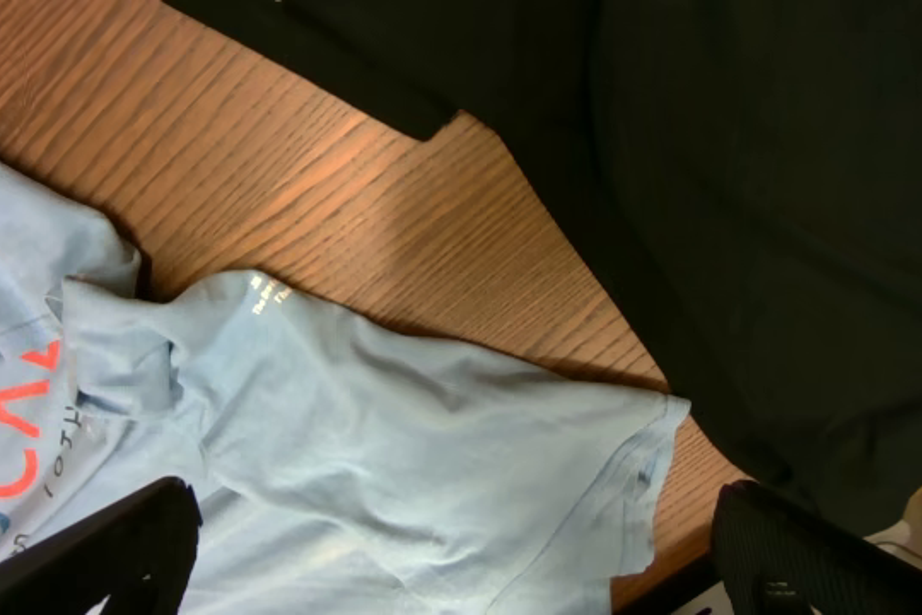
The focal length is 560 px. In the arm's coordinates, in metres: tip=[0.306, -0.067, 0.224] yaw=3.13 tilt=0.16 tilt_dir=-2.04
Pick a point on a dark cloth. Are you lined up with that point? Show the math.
Dark cloth: at (757, 139)
Where the gripper would land: (427, 252)
Error right in the image: about 0.181 m
Error up in the image: about 0.064 m
Image right, in the arm's axes = (cos(yaw), sin(yaw)) = (cos(3.13), sin(3.13)) = (-1.000, 0.012)
Image up, in the arm's axes = (-sin(yaw), cos(yaw)) = (-0.012, -1.000)
Move = error right * image right + error up * image up = 0.181 * (-1.000, 0.012) + 0.064 * (-0.012, -1.000) = (-0.182, -0.062) m
Goal = tip + move = (0.306, -0.067) + (-0.182, -0.062) = (0.124, -0.129) m
Distance to move = sqrt((-0.182)^2 + (-0.062)^2) = 0.192 m
Lined up (within 0.02 m)? 0.192 >= 0.02, so no
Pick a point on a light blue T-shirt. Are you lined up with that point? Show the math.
Light blue T-shirt: at (427, 479)
Where the gripper would land: (427, 252)
Error right in the image: about 0.000 m
Error up in the image: about -0.145 m
Image right, in the arm's axes = (cos(yaw), sin(yaw)) = (cos(3.13), sin(3.13)) = (-1.000, 0.012)
Image up, in the arm's axes = (-sin(yaw), cos(yaw)) = (-0.012, -1.000)
Move = error right * image right + error up * image up = 0.000 * (-1.000, 0.012) + (-0.145) * (-0.012, -1.000) = (0.002, 0.145) m
Goal = tip + move = (0.306, -0.067) + (0.002, 0.145) = (0.308, 0.078) m
Distance to move = sqrt(0.002^2 + 0.145^2) = 0.145 m
Lined up (within 0.02 m)? 0.145 >= 0.02, so no
